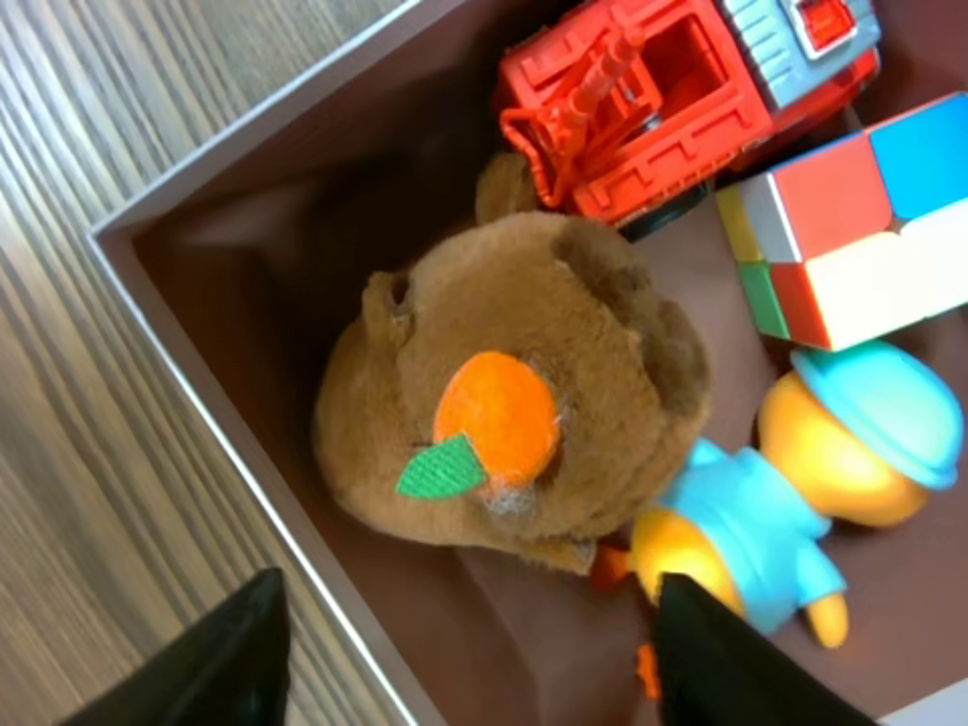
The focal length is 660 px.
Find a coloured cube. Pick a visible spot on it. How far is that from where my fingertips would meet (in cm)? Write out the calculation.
Where the fingertips would meet: pixel (476, 601), depth ~ 9.5 cm
Coloured cube: pixel (868, 228), depth ~ 16.1 cm
Ahead = object depth - fingertip depth = 16.1 - 9.5 = 6.6 cm
Right of the fingertips ~ 9.7 cm
Down from the fingertips ~ -6.8 cm
Distance = sqrt(ahead**2 + right**2 + down**2) = sqrt(6.6**2 + 9.7**2 + (-6.8)**2) = 13.6 cm
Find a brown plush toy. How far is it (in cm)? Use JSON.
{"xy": [571, 432], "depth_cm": 12.0}
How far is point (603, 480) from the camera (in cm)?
12.1
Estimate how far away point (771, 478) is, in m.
0.189
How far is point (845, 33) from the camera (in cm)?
13.5
